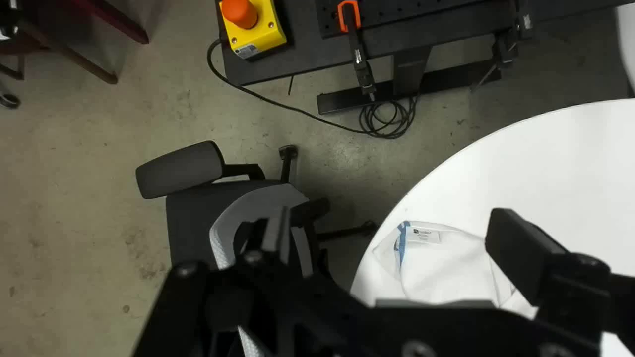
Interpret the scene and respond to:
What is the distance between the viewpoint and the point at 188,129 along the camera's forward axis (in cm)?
159.7

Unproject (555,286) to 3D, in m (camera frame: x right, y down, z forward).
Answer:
(0.063, 0.028, 0.096)

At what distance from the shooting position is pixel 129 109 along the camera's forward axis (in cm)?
165.4

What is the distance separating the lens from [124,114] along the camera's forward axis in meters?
1.659

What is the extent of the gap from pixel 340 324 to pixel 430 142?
137.1 cm

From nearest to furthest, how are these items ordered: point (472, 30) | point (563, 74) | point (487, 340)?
point (487, 340) < point (472, 30) < point (563, 74)

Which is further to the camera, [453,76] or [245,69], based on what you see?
[453,76]

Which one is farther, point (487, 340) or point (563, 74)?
point (563, 74)

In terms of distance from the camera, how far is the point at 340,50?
553 mm

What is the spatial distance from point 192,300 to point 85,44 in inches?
79.90

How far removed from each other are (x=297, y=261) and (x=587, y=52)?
1.244m

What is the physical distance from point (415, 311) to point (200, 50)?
1.687 metres

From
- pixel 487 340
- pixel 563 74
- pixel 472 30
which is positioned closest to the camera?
pixel 487 340

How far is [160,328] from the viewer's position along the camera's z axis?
8.6cm

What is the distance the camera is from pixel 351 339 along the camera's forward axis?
0.077 metres

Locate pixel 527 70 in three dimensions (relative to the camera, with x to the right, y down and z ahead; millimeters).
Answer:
(741, -388, 1297)

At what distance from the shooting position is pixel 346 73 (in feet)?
4.731

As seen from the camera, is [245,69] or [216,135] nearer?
[245,69]

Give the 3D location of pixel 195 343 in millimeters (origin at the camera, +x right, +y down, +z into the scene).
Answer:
(-28, 37, 83)

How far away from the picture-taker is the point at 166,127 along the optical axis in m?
1.617

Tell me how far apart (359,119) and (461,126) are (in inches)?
14.98

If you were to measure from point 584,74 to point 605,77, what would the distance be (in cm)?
6.4

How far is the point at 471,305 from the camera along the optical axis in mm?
101
